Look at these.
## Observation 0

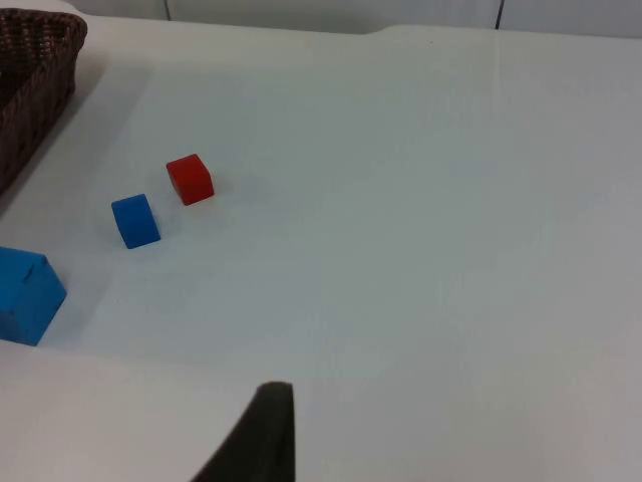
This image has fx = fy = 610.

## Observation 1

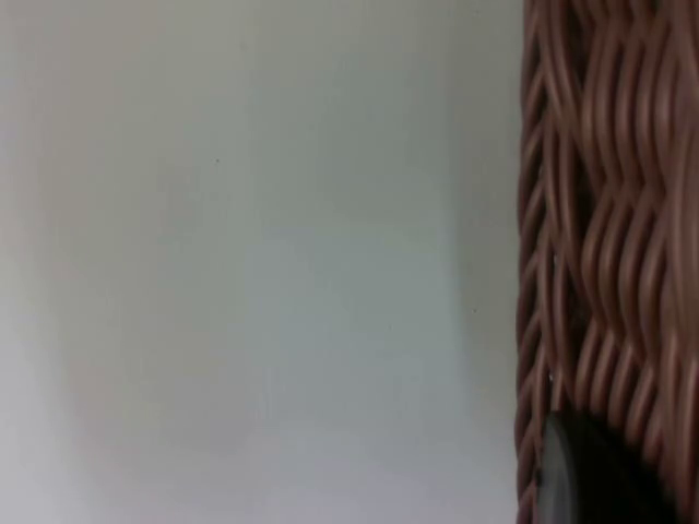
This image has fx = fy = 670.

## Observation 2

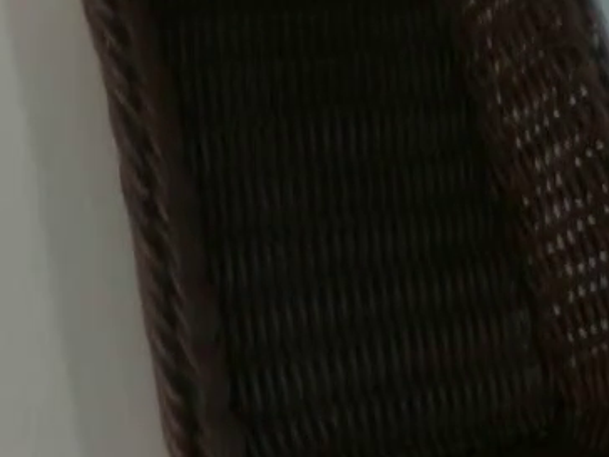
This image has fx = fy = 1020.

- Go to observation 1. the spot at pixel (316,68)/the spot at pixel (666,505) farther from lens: the spot at pixel (316,68)
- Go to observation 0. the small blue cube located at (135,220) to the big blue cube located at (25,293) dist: 10.2 centimeters
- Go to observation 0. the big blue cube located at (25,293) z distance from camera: 43.1 centimeters
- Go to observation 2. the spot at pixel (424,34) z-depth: 45.9 centimeters
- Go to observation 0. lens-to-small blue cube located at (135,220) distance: 49.5 centimeters
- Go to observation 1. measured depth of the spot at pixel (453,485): 31.6 centimeters
